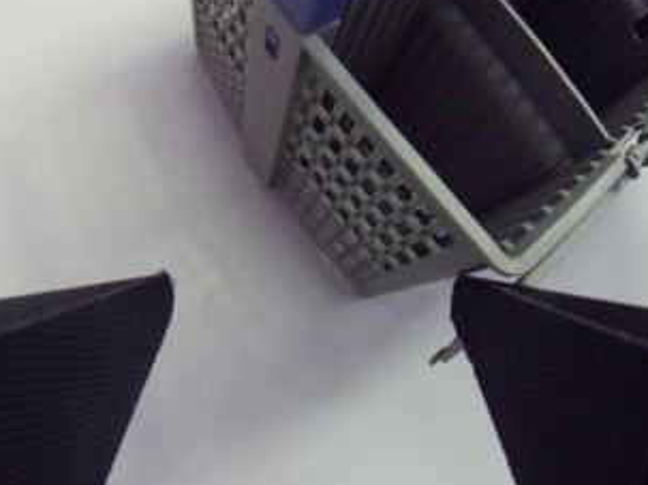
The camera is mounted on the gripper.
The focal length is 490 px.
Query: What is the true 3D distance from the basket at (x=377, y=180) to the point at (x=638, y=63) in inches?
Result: 6.1
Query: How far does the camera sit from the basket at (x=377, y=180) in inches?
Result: 4.7
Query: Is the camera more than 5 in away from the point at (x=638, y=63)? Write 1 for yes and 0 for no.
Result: 1
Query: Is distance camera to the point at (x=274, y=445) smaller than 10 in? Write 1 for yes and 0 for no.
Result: 1
